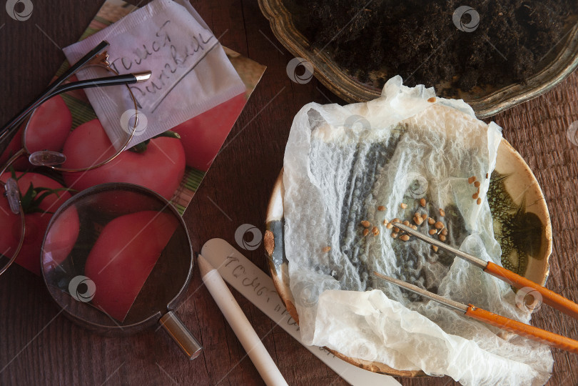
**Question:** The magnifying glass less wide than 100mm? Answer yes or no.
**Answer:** Yes.

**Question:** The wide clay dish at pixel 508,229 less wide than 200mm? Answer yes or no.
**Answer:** Yes.

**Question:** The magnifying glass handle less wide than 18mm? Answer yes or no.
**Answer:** Yes.

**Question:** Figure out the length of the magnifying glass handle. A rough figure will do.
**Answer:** Approximately 24mm.

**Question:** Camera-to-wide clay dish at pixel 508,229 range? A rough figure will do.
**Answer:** Approximately 313mm.

